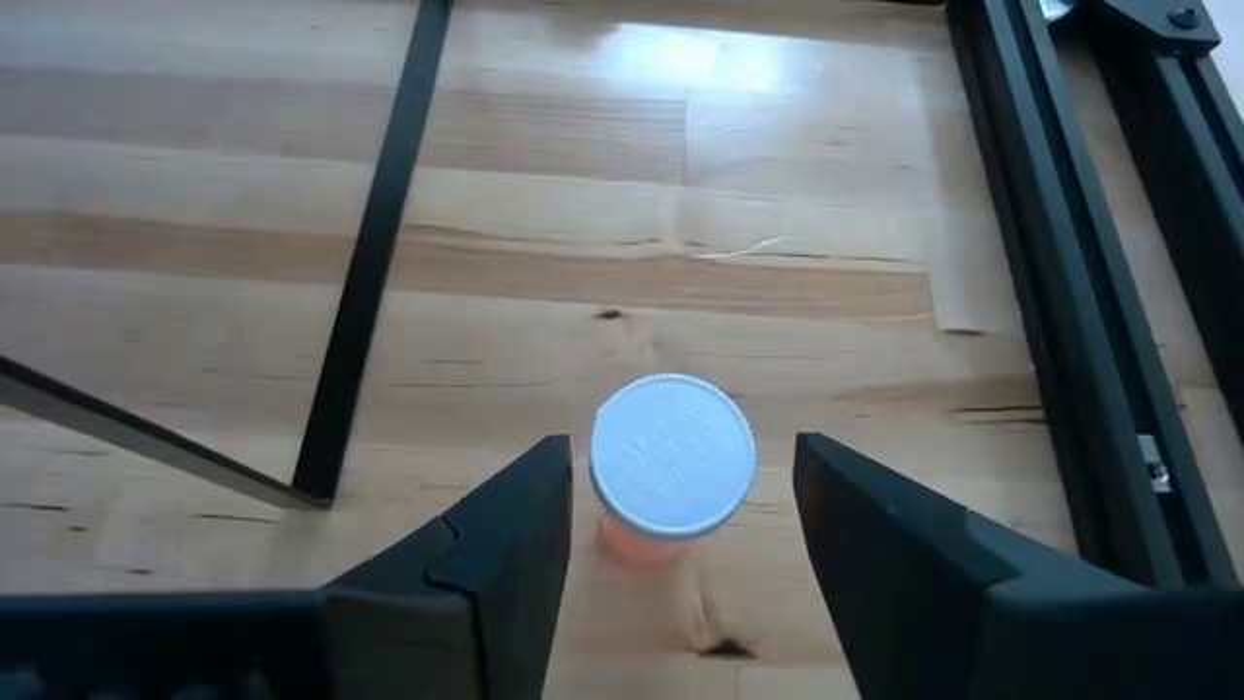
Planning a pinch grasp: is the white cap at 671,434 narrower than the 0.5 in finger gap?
no
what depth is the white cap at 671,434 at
0.100 m
